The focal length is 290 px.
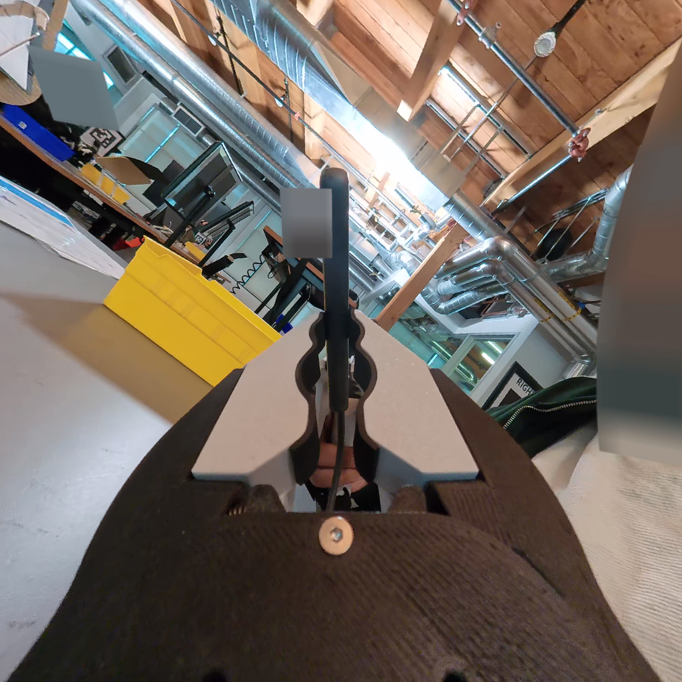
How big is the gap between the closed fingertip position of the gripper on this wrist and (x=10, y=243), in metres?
0.43

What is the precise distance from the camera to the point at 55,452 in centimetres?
15.6

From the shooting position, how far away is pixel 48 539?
0.399 ft

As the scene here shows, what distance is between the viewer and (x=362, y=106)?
8.088 feet

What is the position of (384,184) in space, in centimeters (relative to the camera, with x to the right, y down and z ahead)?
(64.1, -230.9, 421.3)

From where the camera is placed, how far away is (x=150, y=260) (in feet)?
1.18

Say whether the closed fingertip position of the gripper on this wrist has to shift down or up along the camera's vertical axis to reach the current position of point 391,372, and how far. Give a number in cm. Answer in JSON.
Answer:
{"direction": "down", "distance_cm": 2.5}

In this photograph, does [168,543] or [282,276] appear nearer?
[168,543]

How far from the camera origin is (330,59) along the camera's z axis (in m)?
2.37

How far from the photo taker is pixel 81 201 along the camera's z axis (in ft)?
6.50

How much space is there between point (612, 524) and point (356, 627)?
27.6 cm

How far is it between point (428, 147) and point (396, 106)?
0.94m

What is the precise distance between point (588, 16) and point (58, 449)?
3.09 m

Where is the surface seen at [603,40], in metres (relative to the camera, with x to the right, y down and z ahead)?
(1.648, -1.886, 1.795)

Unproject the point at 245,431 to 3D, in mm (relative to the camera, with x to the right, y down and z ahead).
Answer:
(-25, 23, 73)

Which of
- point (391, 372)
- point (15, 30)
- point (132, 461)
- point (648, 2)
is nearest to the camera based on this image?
point (391, 372)

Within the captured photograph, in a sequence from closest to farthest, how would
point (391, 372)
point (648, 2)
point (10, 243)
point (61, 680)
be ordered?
point (61, 680) → point (391, 372) → point (10, 243) → point (648, 2)

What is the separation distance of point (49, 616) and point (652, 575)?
31.0 cm

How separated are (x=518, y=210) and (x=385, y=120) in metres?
1.73

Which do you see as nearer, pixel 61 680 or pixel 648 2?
pixel 61 680

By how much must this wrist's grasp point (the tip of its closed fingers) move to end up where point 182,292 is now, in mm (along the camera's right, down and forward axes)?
(-204, -48, 215)

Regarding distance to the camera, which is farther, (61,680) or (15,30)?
(15,30)

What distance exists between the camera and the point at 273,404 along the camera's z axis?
81 millimetres

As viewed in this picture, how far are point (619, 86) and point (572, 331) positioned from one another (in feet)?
5.87

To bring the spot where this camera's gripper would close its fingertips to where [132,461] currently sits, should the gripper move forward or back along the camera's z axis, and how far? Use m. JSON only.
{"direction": "forward", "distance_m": 0.035}

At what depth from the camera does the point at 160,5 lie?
14.386ft

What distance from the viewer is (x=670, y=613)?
0.16 m
